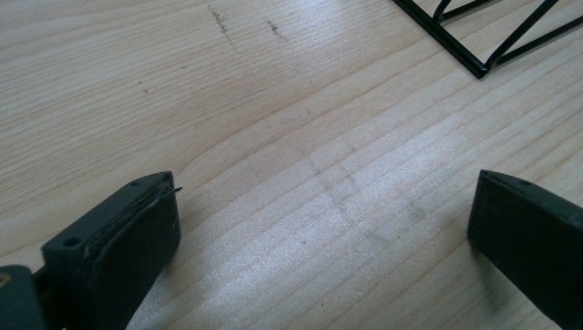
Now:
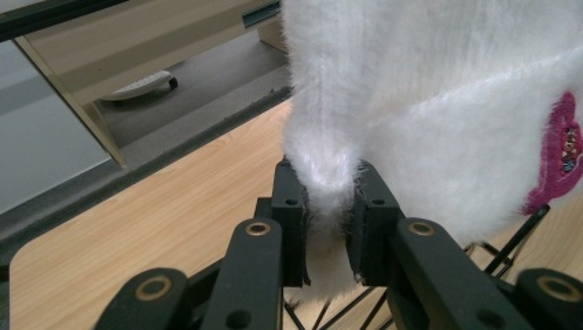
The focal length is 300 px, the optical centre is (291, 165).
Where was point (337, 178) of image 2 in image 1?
moved
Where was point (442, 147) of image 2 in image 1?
out of view
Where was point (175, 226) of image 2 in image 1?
out of view
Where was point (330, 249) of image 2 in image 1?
moved
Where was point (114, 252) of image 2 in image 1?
out of view
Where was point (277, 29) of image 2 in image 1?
out of view
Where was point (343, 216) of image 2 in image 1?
moved
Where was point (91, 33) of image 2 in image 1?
out of view
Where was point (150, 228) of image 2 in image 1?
out of view
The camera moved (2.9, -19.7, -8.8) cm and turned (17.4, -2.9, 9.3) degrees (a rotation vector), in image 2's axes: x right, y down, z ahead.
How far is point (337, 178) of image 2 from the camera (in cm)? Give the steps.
Match in image 1: it moved, so can't triangulate
Estimated depth ≈ 8.8 cm
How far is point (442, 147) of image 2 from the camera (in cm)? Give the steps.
Match in image 1: out of view, so can't triangulate
Estimated depth ≈ 11.7 cm
